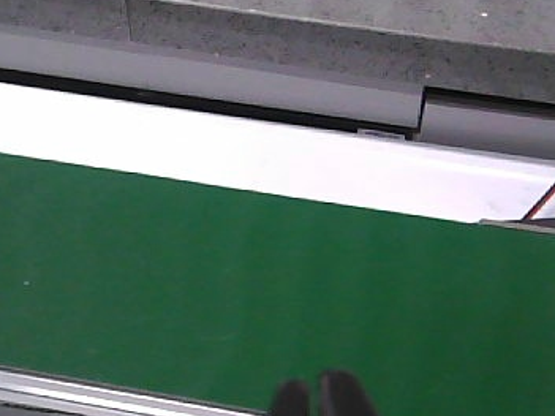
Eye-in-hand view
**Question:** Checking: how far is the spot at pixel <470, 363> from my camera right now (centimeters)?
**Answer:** about 34.6 cm

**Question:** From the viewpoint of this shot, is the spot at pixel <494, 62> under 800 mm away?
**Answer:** yes

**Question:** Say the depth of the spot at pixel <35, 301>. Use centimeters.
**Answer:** about 37.2 cm

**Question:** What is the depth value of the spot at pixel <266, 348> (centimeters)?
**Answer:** about 35.1 cm

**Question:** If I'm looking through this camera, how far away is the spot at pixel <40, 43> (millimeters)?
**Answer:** about 634 mm

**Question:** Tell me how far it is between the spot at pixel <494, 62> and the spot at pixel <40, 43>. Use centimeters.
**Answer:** about 35.3 cm

